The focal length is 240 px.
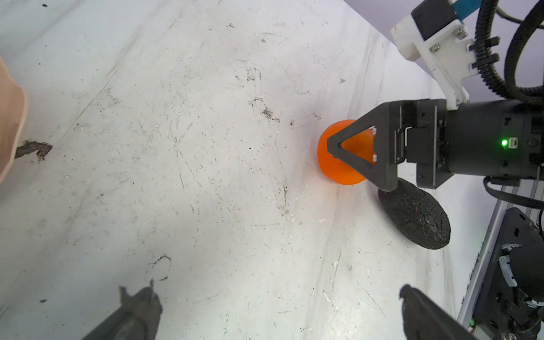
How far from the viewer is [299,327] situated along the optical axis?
0.239 metres

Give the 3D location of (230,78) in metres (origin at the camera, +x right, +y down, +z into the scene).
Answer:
(-0.059, -0.123, 0.350)

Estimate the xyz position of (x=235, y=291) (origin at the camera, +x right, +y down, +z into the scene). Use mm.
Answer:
(-34, 109, 239)

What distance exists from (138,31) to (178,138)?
175 mm

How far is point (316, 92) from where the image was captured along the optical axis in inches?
14.92

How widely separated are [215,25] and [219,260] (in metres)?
0.334

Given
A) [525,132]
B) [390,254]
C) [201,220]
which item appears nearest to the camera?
[525,132]

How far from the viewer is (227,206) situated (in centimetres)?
27.2

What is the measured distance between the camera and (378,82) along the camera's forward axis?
427mm

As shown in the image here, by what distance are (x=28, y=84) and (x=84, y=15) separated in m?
0.121

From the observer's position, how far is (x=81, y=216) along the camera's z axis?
0.778 ft

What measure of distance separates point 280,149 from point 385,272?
187mm

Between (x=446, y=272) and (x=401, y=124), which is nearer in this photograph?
(x=401, y=124)

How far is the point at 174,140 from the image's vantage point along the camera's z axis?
0.290 m

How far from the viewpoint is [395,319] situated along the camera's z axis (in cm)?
26.1

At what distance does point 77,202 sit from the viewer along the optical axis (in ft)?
0.792

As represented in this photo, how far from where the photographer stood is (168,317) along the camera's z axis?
22.0 centimetres

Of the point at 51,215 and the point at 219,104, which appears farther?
the point at 219,104

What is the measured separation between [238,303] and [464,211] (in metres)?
0.339

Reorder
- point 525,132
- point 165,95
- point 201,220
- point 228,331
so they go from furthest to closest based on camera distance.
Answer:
point 165,95 > point 201,220 > point 228,331 > point 525,132

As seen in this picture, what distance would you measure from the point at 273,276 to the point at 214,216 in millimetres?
84

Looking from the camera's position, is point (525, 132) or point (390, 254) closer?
point (525, 132)

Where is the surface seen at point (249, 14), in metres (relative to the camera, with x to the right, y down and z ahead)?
(-0.038, -0.252, 0.420)
